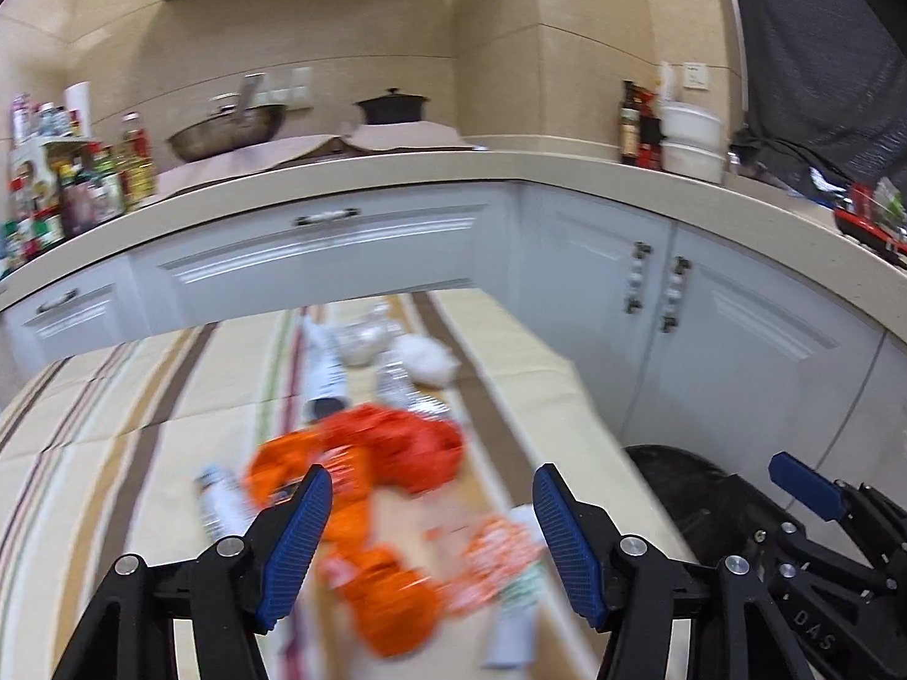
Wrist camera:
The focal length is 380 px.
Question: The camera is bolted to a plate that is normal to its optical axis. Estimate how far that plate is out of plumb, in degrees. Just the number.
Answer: 29

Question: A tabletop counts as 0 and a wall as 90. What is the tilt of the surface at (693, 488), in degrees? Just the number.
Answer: 58

